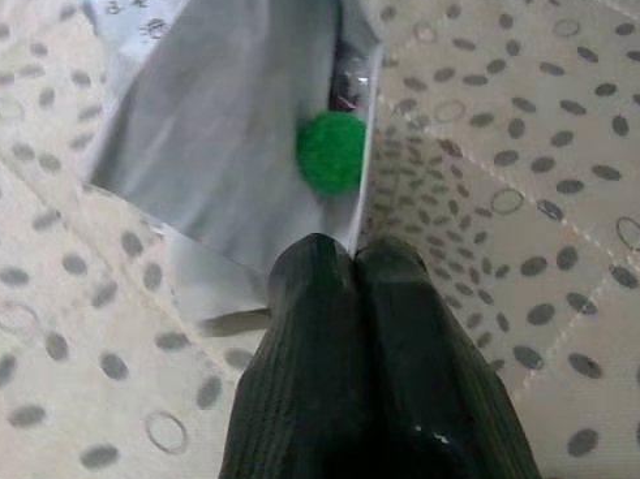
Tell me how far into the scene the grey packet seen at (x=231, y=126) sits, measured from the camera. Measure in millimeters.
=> 107 millimeters
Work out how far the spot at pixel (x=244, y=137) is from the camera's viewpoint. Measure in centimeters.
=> 11.1 centimeters
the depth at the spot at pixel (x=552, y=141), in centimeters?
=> 17.8 centimeters
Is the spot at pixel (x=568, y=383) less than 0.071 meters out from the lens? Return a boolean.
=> false
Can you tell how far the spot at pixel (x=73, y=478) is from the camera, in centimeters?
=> 12.7 centimeters
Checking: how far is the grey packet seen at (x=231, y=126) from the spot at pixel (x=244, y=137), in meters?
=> 0.004 meters
